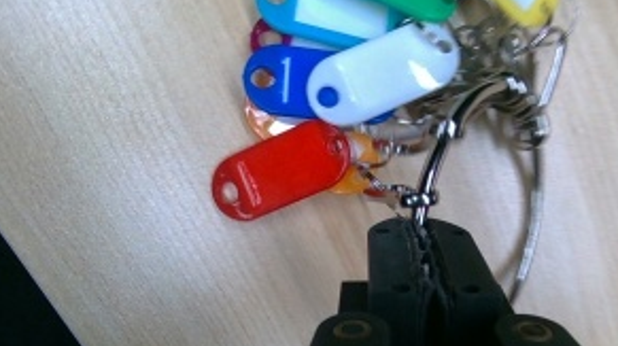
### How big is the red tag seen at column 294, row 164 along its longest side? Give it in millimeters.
roughly 46 millimeters

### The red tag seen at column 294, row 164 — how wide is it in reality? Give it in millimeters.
roughly 20 millimeters

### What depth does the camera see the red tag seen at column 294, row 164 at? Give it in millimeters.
roughly 144 millimeters

